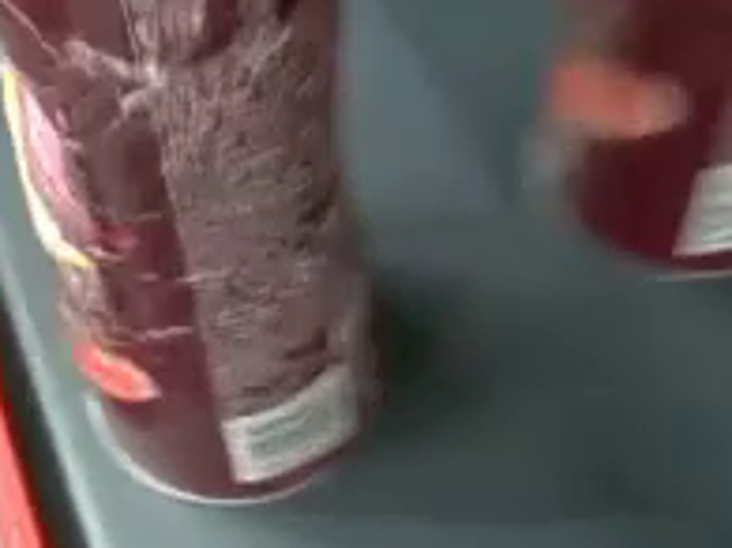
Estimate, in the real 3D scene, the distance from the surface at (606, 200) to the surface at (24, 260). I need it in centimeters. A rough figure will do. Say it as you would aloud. thirteen centimetres
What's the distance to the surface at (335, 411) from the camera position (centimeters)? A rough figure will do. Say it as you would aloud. twenty-four centimetres
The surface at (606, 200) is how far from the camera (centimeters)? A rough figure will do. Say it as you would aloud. twenty-seven centimetres
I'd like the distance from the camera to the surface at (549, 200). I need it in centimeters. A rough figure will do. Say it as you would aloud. twenty-nine centimetres
